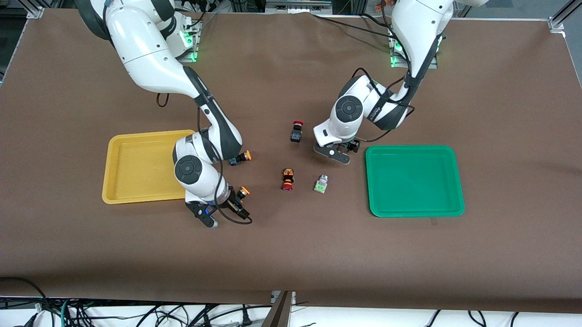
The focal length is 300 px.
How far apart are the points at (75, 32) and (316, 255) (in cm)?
139.1
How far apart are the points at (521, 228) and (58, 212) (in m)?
1.627
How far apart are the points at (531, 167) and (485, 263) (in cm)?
41.6
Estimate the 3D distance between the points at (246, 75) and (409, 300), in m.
1.025
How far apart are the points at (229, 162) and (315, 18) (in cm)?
74.2
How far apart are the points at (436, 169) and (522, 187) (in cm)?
31.1
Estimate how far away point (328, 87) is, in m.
1.210
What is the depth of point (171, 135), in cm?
113.1
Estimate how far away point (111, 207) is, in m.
1.052
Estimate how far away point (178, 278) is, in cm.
97.8
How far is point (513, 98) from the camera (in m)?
1.198
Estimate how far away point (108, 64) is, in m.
1.249
